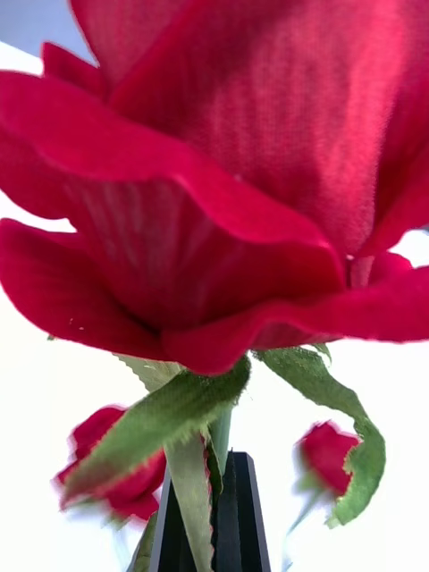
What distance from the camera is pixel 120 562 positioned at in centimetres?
28.3

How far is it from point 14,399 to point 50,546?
0.116 m

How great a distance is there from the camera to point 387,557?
39.8cm

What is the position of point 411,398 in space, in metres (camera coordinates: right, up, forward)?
(0.277, -0.156, 0.484)

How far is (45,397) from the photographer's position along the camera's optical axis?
292 mm

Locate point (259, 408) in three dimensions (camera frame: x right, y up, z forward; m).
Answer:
(0.051, -0.132, 0.376)

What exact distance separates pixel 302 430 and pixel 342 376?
3.62 inches

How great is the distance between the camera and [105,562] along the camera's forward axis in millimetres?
279

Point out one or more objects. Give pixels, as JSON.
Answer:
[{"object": "red bloom", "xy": [232, 180]}]

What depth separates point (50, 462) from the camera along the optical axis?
28.1 centimetres

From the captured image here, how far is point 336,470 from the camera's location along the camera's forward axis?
1.127 feet

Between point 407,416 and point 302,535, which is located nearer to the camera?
point 302,535

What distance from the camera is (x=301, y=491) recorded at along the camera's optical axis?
0.372 m

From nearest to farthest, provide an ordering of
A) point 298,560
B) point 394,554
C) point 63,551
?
1. point 63,551
2. point 298,560
3. point 394,554

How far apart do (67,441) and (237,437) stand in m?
0.162

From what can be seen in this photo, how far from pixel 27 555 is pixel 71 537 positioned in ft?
0.100

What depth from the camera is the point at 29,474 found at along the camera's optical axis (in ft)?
0.894

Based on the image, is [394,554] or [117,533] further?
[394,554]
